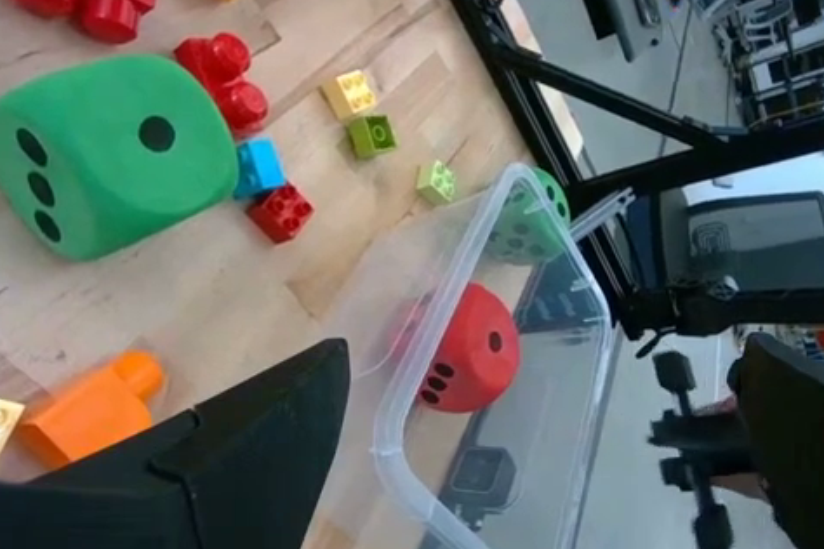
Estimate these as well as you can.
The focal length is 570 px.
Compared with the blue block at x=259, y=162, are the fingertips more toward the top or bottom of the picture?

bottom

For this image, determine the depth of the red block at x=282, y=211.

approx. 382 mm

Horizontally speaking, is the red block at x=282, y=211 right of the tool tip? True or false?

false

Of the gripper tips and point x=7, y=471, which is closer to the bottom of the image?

point x=7, y=471

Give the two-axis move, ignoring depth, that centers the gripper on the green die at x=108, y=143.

left: 177 mm; up: 21 mm

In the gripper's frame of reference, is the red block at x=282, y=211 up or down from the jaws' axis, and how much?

down: 43 mm

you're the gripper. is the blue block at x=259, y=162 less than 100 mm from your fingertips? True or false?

false

